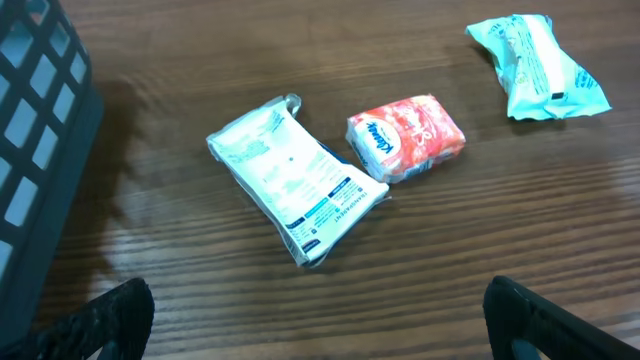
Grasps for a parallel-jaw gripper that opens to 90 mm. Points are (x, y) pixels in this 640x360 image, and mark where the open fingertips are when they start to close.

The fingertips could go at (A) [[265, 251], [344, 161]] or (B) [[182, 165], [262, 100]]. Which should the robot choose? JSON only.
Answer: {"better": "A", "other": "slips"}

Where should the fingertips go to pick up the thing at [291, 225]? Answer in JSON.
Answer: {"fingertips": [[245, 224], [345, 156]]}

